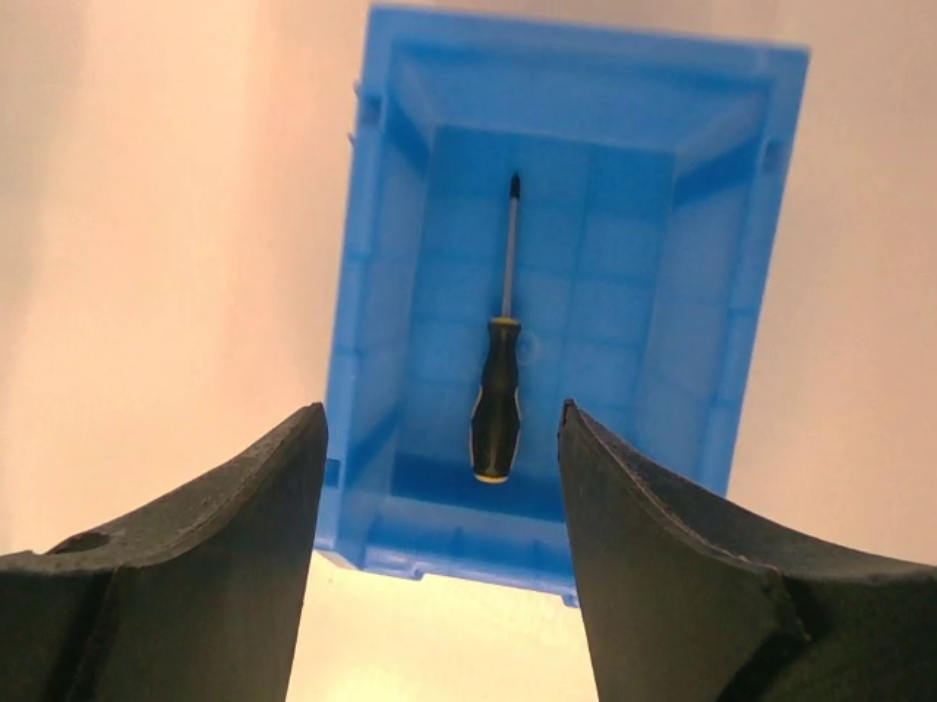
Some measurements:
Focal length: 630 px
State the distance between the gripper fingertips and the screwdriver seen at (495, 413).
0.177 metres.
